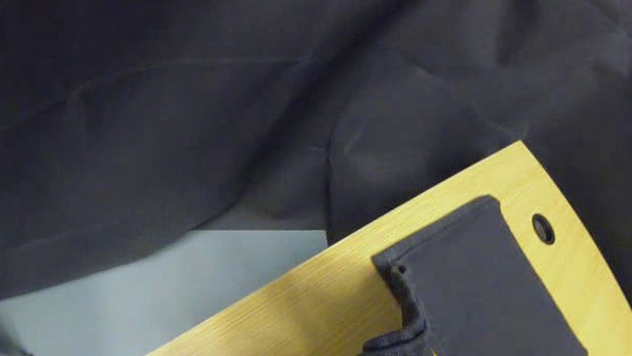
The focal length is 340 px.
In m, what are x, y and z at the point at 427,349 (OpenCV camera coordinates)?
(0.103, 0.184, 0.262)

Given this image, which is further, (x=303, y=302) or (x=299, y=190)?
(x=299, y=190)

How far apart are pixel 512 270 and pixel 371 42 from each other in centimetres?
48.4

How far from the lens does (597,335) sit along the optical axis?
324 mm

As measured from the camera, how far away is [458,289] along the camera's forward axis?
0.312 m

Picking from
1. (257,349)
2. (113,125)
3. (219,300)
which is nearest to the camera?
(257,349)

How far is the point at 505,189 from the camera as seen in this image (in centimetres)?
44.1

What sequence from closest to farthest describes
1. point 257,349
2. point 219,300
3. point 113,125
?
point 257,349 < point 113,125 < point 219,300

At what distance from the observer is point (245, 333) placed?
232 mm

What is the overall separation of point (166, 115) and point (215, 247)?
0.656 meters

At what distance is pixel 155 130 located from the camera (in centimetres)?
54.8

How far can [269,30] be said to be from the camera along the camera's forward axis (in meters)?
0.455

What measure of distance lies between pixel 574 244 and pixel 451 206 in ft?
0.932

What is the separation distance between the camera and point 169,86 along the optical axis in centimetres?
47.4

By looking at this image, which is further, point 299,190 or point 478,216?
point 299,190

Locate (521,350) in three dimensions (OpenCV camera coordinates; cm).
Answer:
(23.8, 22.3, 28.1)

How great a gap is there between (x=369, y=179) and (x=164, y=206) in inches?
20.78

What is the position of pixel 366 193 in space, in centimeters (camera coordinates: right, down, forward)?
(13.6, 4.5, 88.5)

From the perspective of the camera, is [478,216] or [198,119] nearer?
[478,216]

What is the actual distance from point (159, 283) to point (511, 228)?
0.994 metres

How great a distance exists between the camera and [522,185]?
464 mm

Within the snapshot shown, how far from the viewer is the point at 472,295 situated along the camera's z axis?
1.021ft

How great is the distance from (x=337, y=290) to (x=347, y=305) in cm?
1.8
